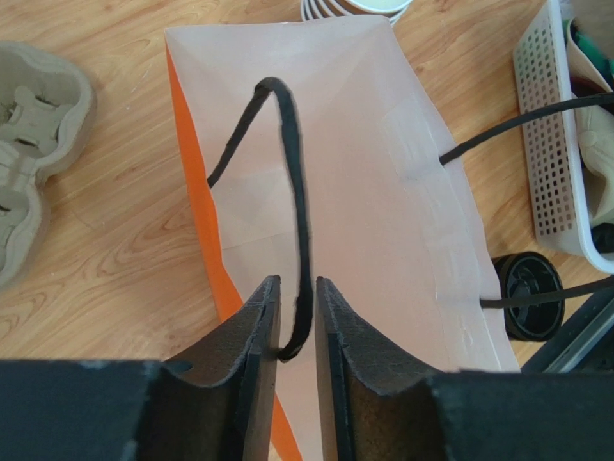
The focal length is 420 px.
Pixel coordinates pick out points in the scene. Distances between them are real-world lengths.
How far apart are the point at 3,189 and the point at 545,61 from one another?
57.3 centimetres

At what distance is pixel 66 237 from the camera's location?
397 millimetres

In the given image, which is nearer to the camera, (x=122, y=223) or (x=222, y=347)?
(x=222, y=347)

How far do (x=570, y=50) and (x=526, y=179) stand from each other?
0.158m

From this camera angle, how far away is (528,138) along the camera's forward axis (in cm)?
53.4

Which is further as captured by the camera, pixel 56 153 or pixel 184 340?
pixel 184 340

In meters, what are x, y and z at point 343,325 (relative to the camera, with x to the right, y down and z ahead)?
(0.008, 0.022, 0.096)

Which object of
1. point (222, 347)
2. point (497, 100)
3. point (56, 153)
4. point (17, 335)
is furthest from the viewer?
point (497, 100)

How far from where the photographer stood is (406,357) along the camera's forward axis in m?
0.079

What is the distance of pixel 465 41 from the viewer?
1.820 feet

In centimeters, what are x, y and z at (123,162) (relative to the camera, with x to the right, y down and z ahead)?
(-18.8, -6.9, 42.1)

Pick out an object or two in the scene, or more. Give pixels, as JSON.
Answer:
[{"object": "black cord handle", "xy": [299, 192]}]

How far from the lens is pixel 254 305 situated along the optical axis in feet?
0.360

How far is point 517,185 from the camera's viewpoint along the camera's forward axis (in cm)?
54.2

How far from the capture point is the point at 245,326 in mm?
94

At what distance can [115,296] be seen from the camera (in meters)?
0.401

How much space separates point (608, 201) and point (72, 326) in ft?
1.786

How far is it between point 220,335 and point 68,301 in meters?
0.369
